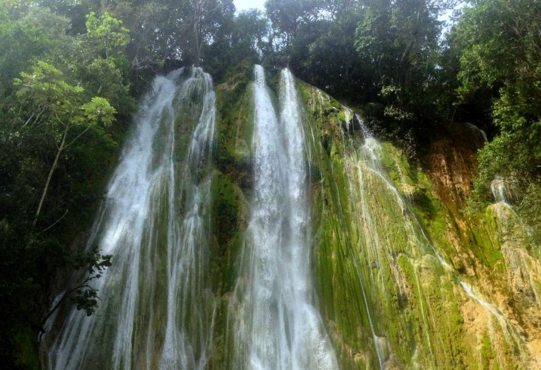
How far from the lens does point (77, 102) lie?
11.5m

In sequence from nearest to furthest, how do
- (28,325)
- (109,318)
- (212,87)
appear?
(28,325) → (109,318) → (212,87)

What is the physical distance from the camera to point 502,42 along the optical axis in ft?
42.7

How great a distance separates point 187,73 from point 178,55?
4.23 metres

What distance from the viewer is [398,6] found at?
759 inches

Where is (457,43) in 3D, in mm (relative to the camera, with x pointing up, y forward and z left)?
(6503, 17340, -8618)

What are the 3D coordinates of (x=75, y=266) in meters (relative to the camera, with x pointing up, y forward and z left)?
(-2.11, 9.72, 5.03)

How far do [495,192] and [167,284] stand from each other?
12.1 metres

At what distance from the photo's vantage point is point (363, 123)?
17479mm

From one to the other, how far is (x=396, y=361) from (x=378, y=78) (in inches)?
606

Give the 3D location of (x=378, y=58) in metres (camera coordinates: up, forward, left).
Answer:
(6.66, 19.81, -5.68)

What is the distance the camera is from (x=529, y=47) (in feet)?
40.5

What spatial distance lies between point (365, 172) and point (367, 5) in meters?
11.8

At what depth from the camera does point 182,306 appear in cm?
1117

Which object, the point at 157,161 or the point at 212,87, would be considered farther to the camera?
the point at 212,87

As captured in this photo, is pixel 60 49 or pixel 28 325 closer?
pixel 28 325

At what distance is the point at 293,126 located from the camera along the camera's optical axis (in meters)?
16.5

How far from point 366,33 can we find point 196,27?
1095 cm

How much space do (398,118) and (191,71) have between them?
11673 millimetres

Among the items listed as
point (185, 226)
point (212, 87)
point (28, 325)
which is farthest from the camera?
point (212, 87)

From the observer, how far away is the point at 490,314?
10.6 meters

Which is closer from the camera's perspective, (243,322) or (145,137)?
(243,322)

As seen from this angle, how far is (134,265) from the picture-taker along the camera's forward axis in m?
11.5
